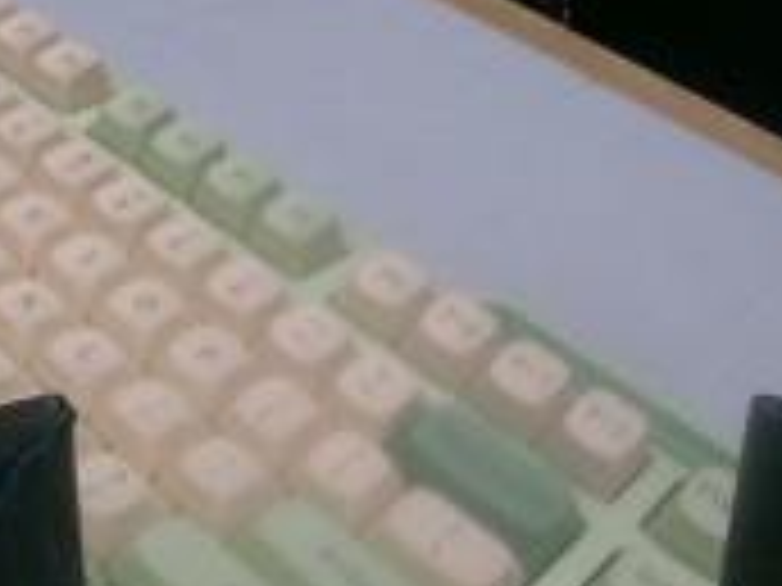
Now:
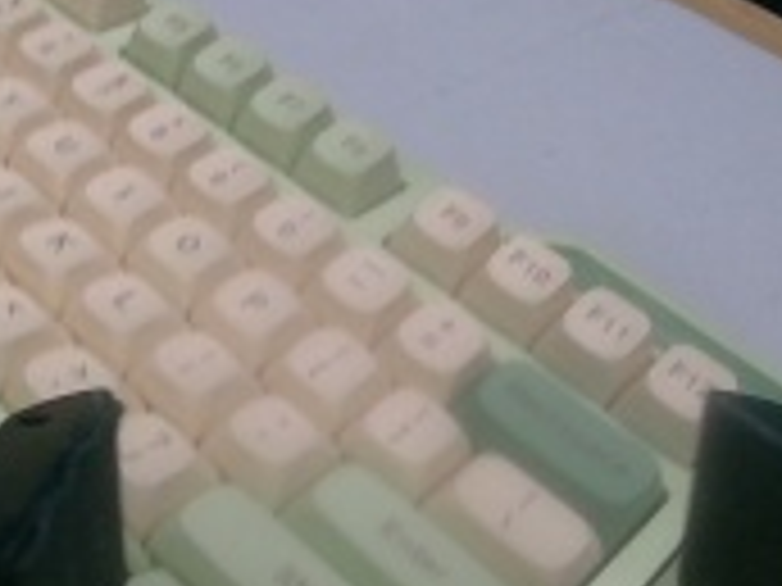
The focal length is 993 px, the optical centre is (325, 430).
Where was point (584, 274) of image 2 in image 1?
[509, 328]
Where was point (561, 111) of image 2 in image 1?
[501, 185]
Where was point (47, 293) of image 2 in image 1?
[16, 346]
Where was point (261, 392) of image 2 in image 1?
[211, 434]
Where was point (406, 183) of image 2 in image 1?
[349, 249]
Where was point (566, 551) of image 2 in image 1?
[489, 575]
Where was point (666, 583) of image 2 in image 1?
out of view
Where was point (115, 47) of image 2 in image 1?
[82, 128]
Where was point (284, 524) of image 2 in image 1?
[231, 552]
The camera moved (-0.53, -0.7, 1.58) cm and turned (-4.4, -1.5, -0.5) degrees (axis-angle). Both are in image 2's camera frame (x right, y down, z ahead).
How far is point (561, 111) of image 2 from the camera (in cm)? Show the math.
In image 1: (501, 185)
Lens distortion: small
Without the rotation = (501, 185) rotated by (4.4, 1.5, 0.5) degrees = (535, 103)
Shift in x = 535 - 561 = -26 px
Pixels from centre = 535 - 325 = 210 px
Depth = (focal length × move right - pixels from centre × move ahead) / shift = (993 × (-0.53) - 210 × 1.58) / (-26) = (-526.29 - 331.8) / (-26) = -858.09 / (-26) = 33.0 cm
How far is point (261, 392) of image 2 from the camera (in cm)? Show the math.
In image 1: (211, 434)
Lens distortion: small
Without the rotation = (211, 434) rotated by (4.4, 1.5, 0.5) degrees = (237, 357)
Shift in y = 357 - 392 = -35 px
Pixels from centre = 357 - 430 = -73 px
Depth = (focal length × move down - pixels from centre × move ahead) / shift = (993 × (-0.7) - (-73) × 1.58) / (-35) = (-695.1 - (-115.34)) / (-35) = -579.76 / (-35) = 16.6 cm
